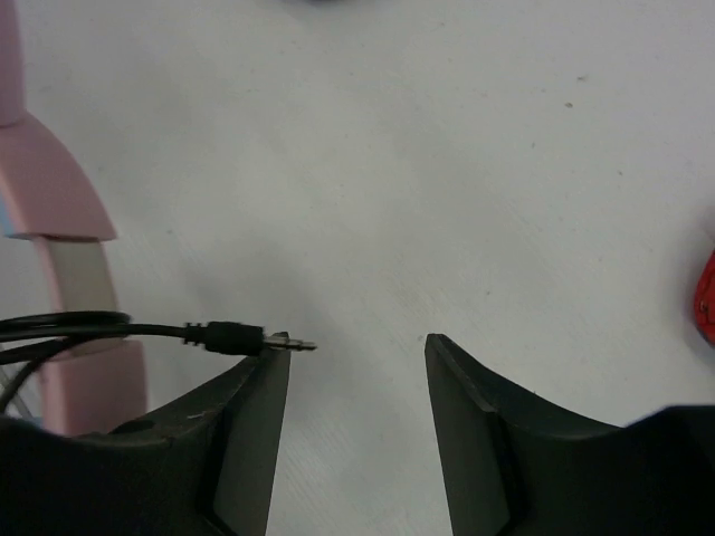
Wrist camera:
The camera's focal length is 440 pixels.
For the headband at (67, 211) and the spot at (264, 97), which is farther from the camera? the spot at (264, 97)
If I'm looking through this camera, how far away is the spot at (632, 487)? approx. 42 mm
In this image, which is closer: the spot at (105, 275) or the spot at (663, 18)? the spot at (105, 275)
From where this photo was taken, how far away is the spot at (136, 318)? approx. 347 mm
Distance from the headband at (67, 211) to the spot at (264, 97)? approx. 295 mm
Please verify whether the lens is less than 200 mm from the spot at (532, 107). nope
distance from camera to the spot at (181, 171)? approx. 365 mm
